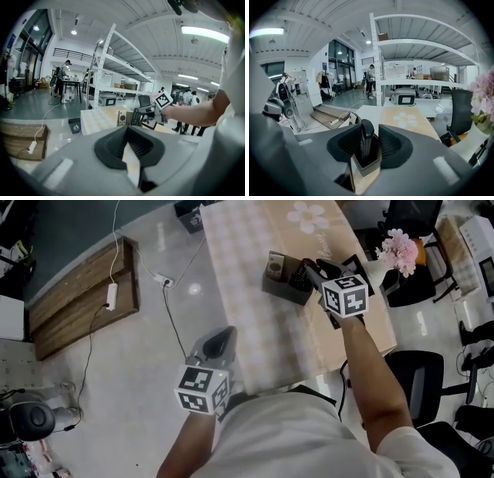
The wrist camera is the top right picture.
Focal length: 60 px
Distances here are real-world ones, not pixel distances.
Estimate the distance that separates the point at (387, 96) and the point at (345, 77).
About 3.82 meters.
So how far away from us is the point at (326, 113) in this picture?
The camera is 1.65 meters from the point at (326, 113).
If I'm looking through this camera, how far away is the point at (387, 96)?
About 2.59 meters.
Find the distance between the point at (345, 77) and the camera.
Estimated at 4.54 meters.
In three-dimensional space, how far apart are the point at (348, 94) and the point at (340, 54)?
3.54 meters
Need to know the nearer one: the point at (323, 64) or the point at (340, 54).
The point at (323, 64) is closer.
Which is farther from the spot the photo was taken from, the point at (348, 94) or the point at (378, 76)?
The point at (348, 94), it's more distant.
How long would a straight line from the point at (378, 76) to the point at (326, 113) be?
Looks like 2.06 meters.
